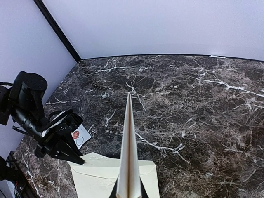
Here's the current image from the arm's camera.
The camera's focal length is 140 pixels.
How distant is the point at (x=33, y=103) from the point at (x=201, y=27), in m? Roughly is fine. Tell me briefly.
Best guess: 0.55 m.

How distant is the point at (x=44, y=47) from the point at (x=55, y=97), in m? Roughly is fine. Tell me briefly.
Best guess: 0.31 m.

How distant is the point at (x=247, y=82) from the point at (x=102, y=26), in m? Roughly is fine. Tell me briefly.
Best guess: 0.64 m.

